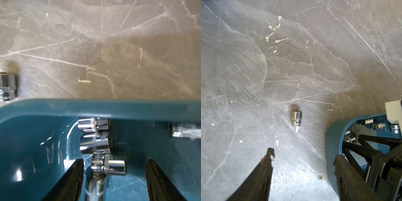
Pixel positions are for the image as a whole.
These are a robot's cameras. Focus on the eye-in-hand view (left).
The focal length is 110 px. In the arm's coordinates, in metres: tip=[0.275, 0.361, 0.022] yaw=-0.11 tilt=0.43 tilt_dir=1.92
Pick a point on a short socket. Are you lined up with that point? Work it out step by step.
Short socket: at (109, 166)
Going straight down, the gripper lands at: (111, 165)
Offset right in the picture ≈ 0.000 m
Offset up in the picture ≈ 0.002 m
Picture right, in the arm's axes = (cos(yaw), sin(yaw)) = (cos(-0.11), sin(-0.11)) = (0.994, -0.110)
Picture up, in the arm's axes = (-sin(yaw), cos(yaw)) = (0.110, 0.994)
Move = offset right × picture right + offset up × picture up = 0.000 × (0.994, -0.110) + 0.002 × (0.110, 0.994) = (0.000, 0.002) m
Goal = tip + move = (0.275, 0.361) + (0.000, 0.002) = (0.275, 0.363) m
Distance to move = √(0.000² + 0.002²) = 0.002 m
Lined up (within 0.02 m)? 0.002 < 0.02, so yes
